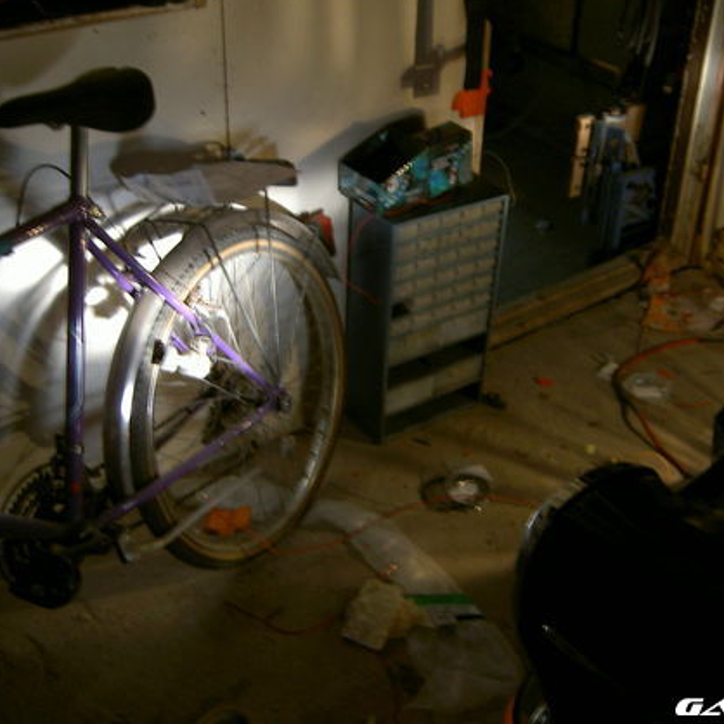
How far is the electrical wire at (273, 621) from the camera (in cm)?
200.5
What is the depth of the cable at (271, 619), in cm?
200.5
